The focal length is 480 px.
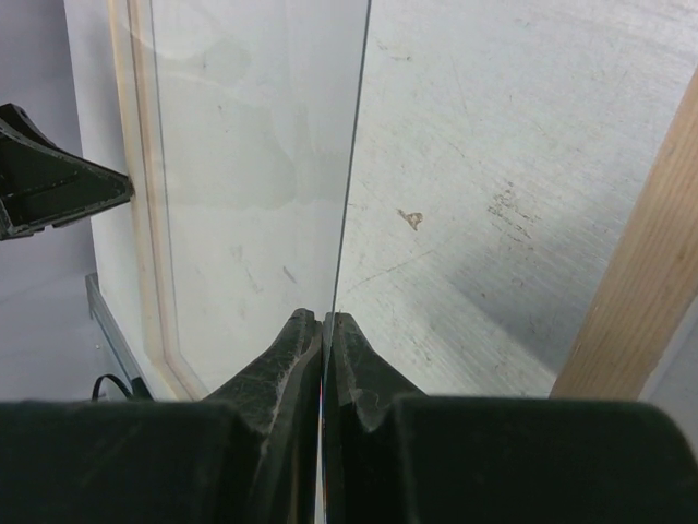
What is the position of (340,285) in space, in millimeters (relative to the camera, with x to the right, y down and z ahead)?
(-4, 10, 209)

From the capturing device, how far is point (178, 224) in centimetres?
34.3

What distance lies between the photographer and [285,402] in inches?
3.03

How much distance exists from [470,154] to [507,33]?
33mm

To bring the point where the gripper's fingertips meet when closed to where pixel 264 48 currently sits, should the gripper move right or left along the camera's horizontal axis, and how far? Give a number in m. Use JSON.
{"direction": "left", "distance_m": 0.029}

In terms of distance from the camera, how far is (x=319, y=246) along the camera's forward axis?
0.703 ft

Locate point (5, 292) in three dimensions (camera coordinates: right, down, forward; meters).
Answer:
(-0.457, 0.040, 0.608)

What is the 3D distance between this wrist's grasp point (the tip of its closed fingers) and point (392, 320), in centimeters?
4.7

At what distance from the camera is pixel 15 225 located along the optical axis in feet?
1.01

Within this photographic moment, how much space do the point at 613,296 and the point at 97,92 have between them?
1.465 ft

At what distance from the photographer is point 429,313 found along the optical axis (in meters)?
0.17

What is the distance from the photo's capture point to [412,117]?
15.5cm

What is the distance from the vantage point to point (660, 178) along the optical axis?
0.347 feet

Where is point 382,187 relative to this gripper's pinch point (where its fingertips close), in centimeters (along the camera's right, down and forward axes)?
(2.1, -4.5, 2.5)

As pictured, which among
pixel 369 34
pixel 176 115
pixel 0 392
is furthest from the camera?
pixel 0 392

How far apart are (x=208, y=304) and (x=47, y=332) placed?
0.50 meters

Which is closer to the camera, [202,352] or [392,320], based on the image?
[392,320]

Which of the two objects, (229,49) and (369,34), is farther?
(229,49)

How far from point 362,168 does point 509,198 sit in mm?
62

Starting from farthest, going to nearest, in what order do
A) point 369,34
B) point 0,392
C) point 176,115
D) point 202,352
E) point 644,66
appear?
point 0,392
point 202,352
point 176,115
point 369,34
point 644,66

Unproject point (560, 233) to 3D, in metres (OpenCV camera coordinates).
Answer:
(0.056, -0.008, 0.127)

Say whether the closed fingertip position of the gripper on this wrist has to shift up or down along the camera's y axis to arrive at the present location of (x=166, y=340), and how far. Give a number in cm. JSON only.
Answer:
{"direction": "down", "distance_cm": 5.7}

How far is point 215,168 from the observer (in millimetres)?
273

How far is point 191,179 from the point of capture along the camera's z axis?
306 mm

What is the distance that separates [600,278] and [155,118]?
0.30 m

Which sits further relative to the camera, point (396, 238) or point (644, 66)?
point (396, 238)

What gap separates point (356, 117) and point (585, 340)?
0.11m
